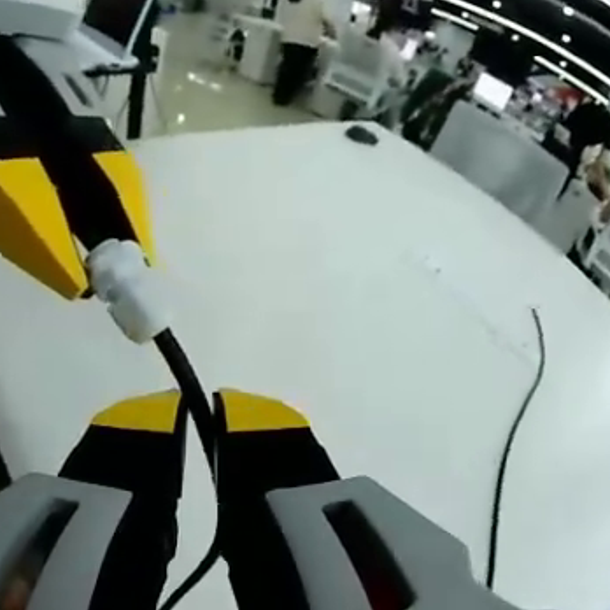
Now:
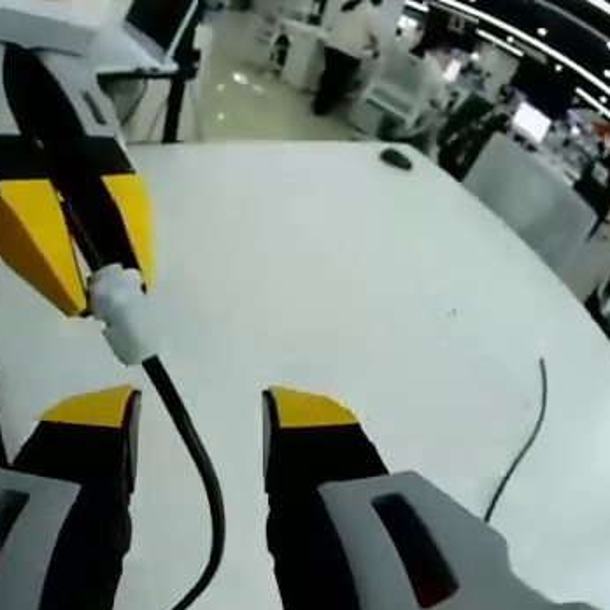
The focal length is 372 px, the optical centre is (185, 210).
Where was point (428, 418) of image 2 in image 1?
[431, 378]
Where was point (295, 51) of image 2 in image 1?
[251, 45]
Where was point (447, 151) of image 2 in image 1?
[410, 128]
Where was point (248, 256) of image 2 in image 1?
[227, 240]
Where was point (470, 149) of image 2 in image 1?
[433, 123]
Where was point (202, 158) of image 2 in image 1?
[173, 147]
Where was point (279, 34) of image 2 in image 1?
[234, 30]
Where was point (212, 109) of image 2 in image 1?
[172, 110]
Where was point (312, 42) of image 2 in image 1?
[268, 35]
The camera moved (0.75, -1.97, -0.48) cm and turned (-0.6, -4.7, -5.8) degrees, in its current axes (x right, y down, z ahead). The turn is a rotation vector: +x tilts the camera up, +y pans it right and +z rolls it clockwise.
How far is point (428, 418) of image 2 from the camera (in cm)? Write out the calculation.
In image 1: (431, 378)
Lens distortion: too large to triangulate
Depth by eye ~ 30.3 cm
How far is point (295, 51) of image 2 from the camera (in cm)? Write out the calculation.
In image 1: (251, 45)
Lens distortion: too large to triangulate
Depth by eye ~ 381.0 cm
